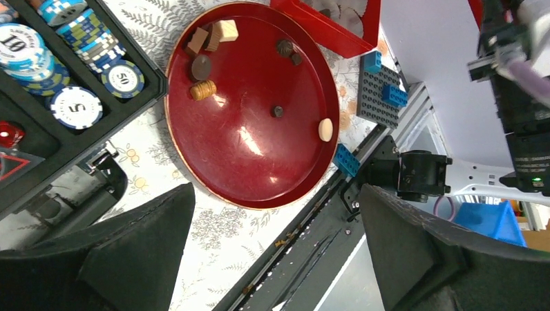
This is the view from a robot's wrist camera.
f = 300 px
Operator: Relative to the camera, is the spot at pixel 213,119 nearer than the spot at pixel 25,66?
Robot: No.
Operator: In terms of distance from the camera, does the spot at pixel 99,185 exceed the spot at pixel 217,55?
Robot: No.
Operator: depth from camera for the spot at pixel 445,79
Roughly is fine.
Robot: The depth is 71 centimeters.
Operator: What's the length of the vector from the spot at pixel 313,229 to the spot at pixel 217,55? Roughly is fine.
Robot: Straight line: 32 centimeters.
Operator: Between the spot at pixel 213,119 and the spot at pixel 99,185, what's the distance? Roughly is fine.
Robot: About 16 centimeters.
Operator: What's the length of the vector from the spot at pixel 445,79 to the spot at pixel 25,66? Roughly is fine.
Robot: Best guess: 79 centimeters.
